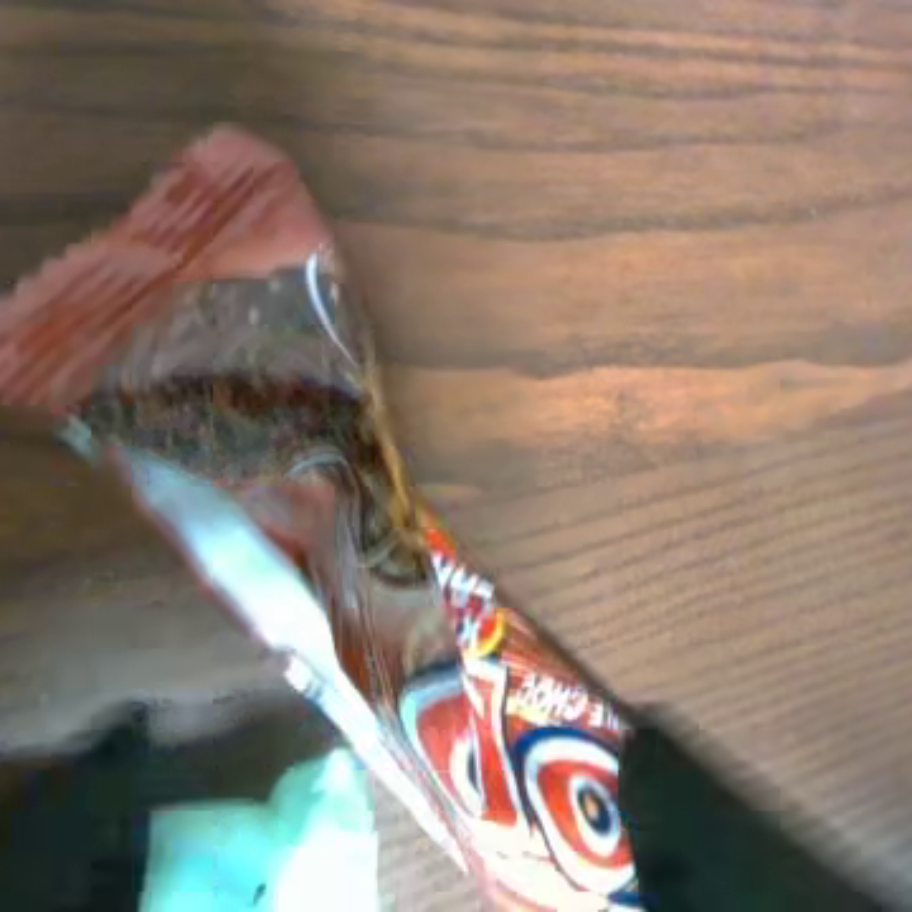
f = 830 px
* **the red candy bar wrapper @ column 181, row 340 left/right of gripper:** Left.
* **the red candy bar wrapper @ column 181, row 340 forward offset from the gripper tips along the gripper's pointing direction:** 3 cm.
